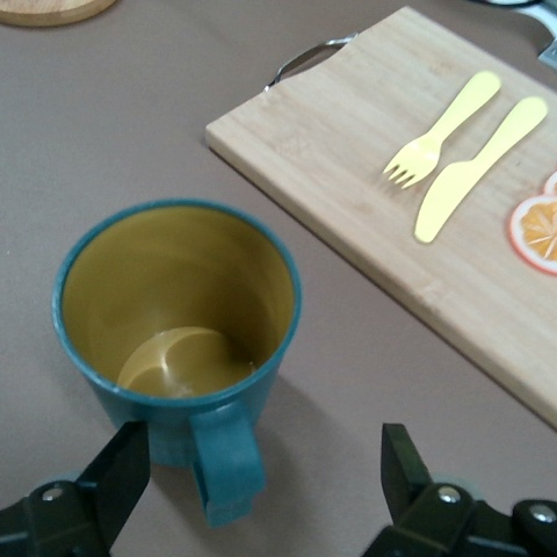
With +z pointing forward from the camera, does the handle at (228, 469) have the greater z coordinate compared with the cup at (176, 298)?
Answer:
no
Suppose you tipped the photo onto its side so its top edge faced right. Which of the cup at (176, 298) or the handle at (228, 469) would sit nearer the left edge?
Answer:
the handle
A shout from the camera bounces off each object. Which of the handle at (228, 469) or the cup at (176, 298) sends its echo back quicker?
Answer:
the handle
